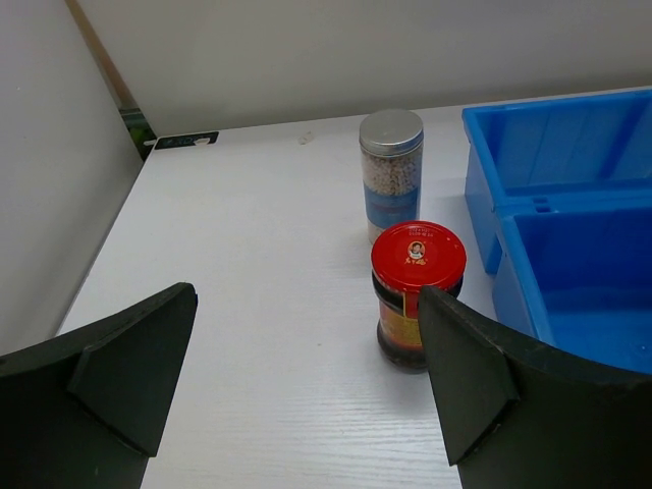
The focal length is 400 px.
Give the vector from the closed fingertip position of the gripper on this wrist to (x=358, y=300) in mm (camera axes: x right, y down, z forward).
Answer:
(47, 38, 275)

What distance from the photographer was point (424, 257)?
0.280 metres

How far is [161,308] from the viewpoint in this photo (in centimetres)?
12.2

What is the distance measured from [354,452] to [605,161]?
421 millimetres

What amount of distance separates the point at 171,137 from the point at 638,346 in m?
0.694

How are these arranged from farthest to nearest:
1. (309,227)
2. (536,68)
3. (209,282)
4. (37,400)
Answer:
(536,68)
(309,227)
(209,282)
(37,400)

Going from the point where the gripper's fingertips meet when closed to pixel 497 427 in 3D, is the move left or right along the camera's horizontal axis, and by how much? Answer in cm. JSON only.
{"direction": "right", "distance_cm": 4.2}

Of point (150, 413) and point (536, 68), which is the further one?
point (536, 68)

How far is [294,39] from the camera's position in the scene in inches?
22.80

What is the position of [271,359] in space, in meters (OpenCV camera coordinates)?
(-0.046, 0.109, 0.395)

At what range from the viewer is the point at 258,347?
1.330ft

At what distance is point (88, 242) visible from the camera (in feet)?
1.889

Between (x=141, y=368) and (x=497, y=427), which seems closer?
(x=497, y=427)

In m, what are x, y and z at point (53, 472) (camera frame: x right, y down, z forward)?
(-0.051, 0.043, 0.076)

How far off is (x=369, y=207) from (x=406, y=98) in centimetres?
31.1

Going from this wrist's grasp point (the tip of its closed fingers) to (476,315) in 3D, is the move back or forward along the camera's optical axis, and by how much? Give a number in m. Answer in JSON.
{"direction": "back", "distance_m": 0.040}

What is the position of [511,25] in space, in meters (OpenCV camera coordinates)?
(0.270, -0.310, 0.551)

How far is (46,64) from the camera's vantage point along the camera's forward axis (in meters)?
0.513

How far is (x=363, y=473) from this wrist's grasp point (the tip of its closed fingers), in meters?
0.239

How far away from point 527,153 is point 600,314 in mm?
190

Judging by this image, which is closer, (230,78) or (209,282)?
(209,282)

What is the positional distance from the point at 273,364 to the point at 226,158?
35.9 centimetres

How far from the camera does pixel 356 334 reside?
0.398m

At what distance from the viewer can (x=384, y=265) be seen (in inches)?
11.06

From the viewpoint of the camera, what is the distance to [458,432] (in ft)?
0.343

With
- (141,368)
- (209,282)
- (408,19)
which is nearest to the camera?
(141,368)

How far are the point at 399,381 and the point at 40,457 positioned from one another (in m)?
0.327
